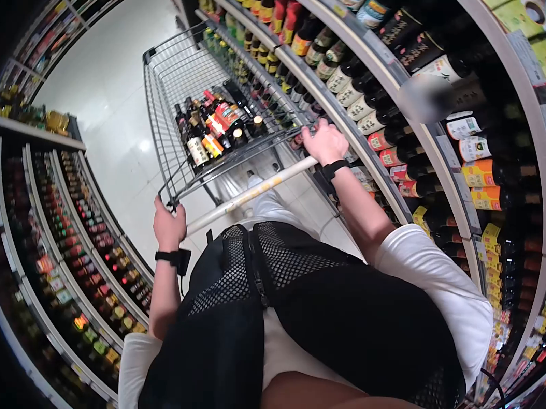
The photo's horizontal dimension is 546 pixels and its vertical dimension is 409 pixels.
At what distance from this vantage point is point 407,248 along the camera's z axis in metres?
0.250

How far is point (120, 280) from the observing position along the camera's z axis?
109.1 cm

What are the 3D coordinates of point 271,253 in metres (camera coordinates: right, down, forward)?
(-0.002, 0.073, 0.308)

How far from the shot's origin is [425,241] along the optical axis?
24.3 centimetres

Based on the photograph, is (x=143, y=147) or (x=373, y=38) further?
(x=143, y=147)

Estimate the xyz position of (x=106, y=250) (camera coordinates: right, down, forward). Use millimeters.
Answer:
(-1264, 344, 1169)

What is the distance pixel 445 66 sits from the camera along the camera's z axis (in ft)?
0.761

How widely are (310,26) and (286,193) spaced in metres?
1.133

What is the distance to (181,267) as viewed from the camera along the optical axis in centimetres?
46.3

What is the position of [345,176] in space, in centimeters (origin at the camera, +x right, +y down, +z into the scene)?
(15.8, -6.3, 43.8)

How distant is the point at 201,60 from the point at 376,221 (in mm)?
1174

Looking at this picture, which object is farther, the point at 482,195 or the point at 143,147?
the point at 143,147

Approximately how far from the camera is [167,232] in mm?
449

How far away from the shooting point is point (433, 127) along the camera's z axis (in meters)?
0.370

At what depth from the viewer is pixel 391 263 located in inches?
10.19

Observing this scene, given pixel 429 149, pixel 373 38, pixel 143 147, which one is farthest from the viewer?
pixel 143 147

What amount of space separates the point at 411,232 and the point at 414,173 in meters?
0.409

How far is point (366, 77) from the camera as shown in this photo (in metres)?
0.477

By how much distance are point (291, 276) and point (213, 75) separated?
3.659ft

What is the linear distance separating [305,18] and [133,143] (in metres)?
1.547

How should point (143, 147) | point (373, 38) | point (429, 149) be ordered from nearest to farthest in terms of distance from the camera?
point (373, 38) < point (429, 149) < point (143, 147)

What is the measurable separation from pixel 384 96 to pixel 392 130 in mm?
120
